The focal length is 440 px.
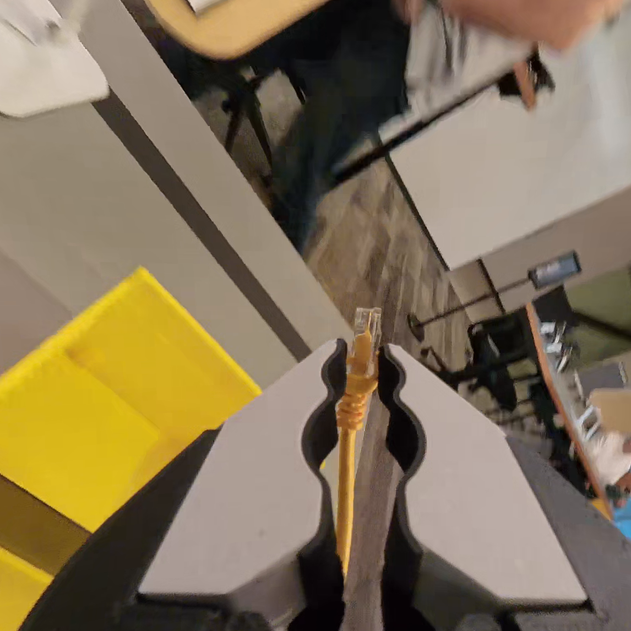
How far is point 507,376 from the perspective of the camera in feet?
8.929

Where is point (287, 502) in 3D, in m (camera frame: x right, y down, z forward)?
(-0.005, 0.033, 0.074)

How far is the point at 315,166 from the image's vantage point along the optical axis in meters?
1.659

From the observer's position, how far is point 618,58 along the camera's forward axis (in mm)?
3792

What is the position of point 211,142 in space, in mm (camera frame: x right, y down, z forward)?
(-133, -222, 667)

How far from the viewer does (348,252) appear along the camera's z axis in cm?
288.4

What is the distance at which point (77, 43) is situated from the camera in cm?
52.6

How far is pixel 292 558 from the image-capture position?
0.064 metres

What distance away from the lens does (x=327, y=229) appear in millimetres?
2754

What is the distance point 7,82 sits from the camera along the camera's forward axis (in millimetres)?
431

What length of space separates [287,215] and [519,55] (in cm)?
93.4

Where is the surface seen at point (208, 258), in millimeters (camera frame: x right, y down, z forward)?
(-118, -58, 550)

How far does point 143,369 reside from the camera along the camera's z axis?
35.2 centimetres
